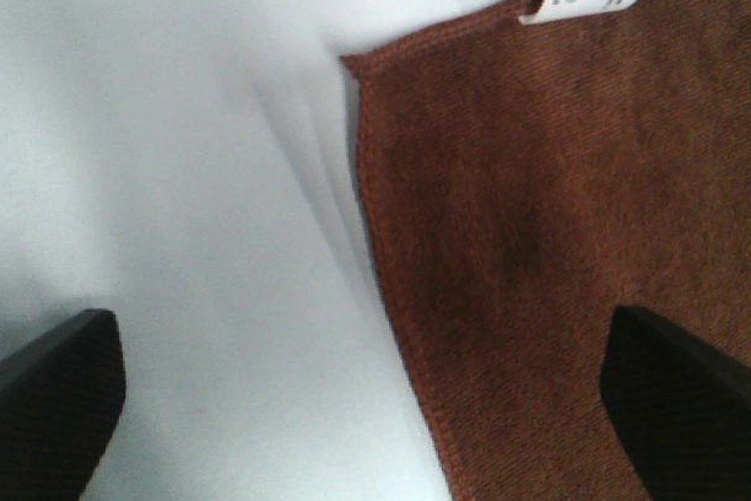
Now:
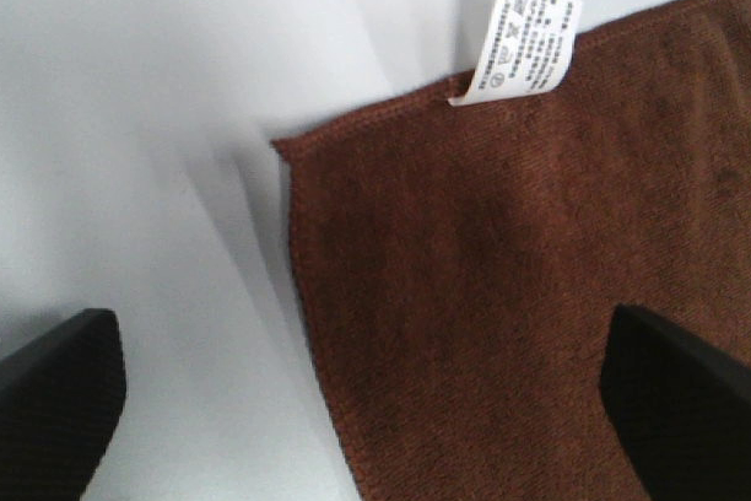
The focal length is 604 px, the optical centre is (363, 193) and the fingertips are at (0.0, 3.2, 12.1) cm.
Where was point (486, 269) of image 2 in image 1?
[553, 197]
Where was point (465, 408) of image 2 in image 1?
[529, 336]
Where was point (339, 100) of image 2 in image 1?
[407, 18]
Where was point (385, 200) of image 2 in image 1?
[452, 124]
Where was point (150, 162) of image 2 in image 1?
[220, 82]
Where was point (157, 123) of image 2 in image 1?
[227, 43]
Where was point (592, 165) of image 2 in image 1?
[667, 89]
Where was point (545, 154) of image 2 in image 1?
[619, 76]
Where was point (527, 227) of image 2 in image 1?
[596, 154]
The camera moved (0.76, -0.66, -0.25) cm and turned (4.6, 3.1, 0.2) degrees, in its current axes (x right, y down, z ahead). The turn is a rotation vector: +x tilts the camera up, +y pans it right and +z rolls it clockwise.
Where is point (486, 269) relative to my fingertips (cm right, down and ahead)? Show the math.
In image 1: (553, 197)
Lens distortion: small
With the camera's turn undone = (553, 197) rotated by (-4.6, -3.1, -0.2) degrees = (518, 245)
Shift in x = 518 - 486 = 32 px
Pixels from centre = 518 - 363 = 155 px
Depth = (focal length * move right - pixels from centre * move ahead) / shift = (604 * 0.76 - 155 * (-0.25)) / 32 = (459.04 - (-38.75)) / 32 = 497.79 / 32 = 15.6 cm
Right of the camera = (x - centre x) * depth / focal length = (486 - 363) * 15.6 / 604 = 3.2 cm
Down from the camera = (y - centre y) * depth / focal length = (269 - 193) * 15.6 / 604 = 2.0 cm
Offset = (right, down, depth) - fingertips = (3.2, 2.0, 15.6) - (0.0, 3.2, 12.1) = (3.2, -1.2, 3.5) cm
Between the fingers? no
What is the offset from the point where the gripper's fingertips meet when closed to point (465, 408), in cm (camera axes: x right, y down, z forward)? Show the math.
In image 1: (529, 336)
Lens distortion: small
With the camera's turn undone = (529, 336) rotated by (-4.6, -3.1, -0.2) degrees = (498, 385)
Shift in x = 498 - 465 = 33 px
Pixels from centre = 498 - 363 = 135 px
Depth = (focal length * move right - pixels from centre * move ahead) / shift = (604 * 0.76 - 135 * (-0.25)) / 33 = (459.04 - (-33.75)) / 33 = 492.79 / 33 = 14.9 cm
Right of the camera = (x - centre x) * depth / focal length = (465 - 363) * 14.9 / 604 = 2.5 cm
Down from the camera = (y - centre y) * depth / focal length = (408 - 193) * 14.9 / 604 = 5.3 cm
Offset = (right, down, depth) - fingertips = (2.5, 5.3, 14.9) - (0.0, 3.2, 12.1) = (2.5, 2.1, 2.8) cm
Between the fingers? no
